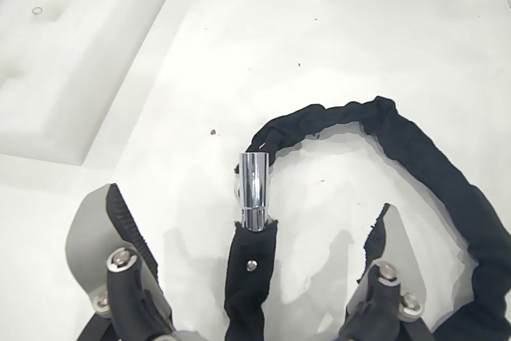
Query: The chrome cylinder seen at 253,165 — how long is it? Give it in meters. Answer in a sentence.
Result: Physically, the chrome cylinder seen at 253,165 is about 0.048 meters in length.
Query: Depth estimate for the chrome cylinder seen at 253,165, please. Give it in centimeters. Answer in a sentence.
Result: Seen from the camera, the chrome cylinder seen at 253,165 lies at a depth of 15.2 centimeters.
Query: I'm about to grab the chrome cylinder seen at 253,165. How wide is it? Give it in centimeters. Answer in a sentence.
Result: The span of the chrome cylinder seen at 253,165 from edge to edge is 1.8 centimeters.
